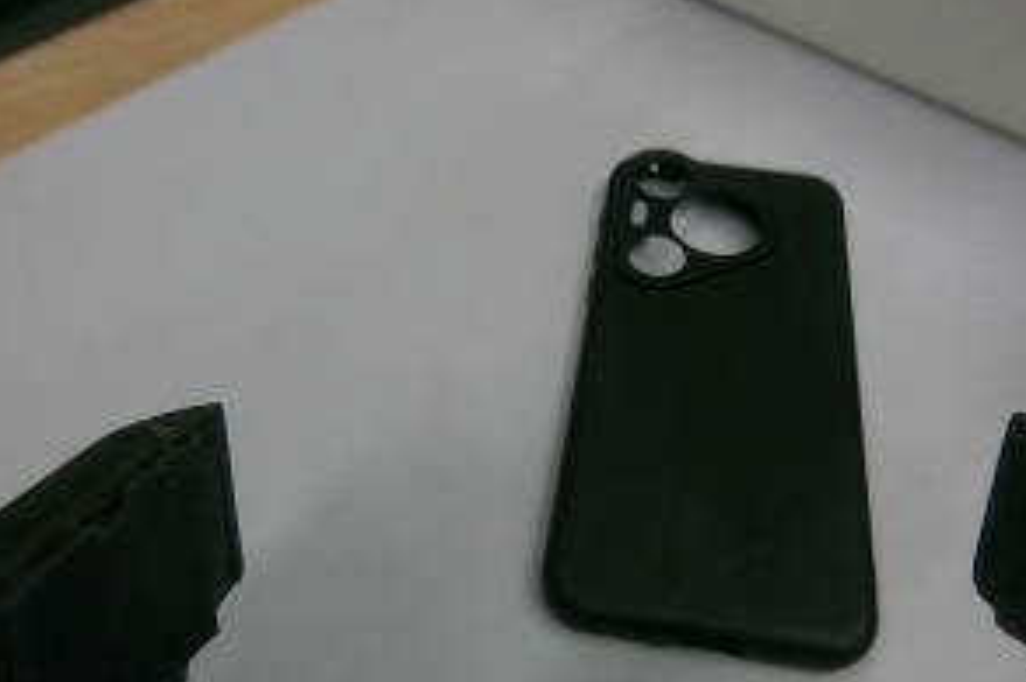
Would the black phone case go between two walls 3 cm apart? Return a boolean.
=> False
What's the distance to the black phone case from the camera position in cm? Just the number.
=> 17.9
